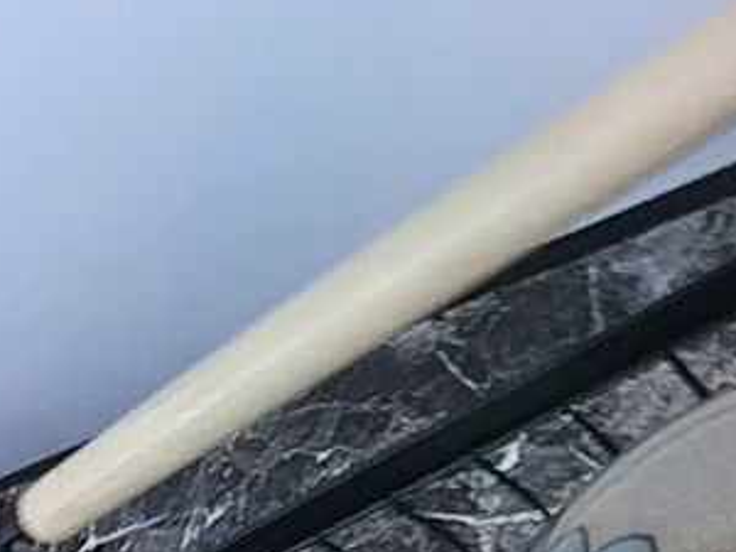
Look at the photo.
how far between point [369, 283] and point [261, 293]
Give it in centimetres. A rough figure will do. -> Around 37 cm, point to point.
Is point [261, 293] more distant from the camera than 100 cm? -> No
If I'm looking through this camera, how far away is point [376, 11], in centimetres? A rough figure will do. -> Looks like 35 cm.
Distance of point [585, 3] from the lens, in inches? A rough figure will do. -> I'd say 13 in.
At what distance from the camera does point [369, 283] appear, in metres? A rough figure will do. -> Around 0.16 m.
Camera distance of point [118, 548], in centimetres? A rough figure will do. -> Its depth is about 57 cm.
